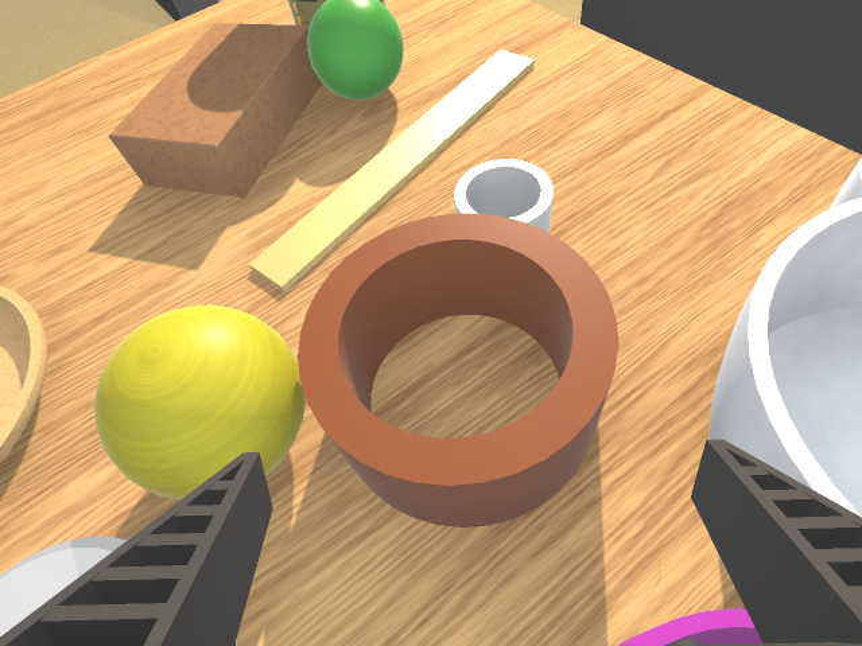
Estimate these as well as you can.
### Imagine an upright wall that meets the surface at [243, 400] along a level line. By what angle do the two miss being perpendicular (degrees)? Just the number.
51

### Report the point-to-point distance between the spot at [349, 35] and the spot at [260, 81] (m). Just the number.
0.06

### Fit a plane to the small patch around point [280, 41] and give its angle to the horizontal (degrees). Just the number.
0

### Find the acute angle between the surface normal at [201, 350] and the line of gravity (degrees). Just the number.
23

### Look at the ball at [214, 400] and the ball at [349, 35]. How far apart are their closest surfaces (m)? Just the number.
0.17

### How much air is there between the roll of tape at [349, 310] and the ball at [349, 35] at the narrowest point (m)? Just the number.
0.14

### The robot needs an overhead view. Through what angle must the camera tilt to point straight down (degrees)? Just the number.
35

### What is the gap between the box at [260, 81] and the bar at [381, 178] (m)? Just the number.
0.04

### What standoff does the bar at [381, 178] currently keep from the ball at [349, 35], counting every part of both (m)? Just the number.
0.03

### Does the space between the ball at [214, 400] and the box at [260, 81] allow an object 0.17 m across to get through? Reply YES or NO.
NO.

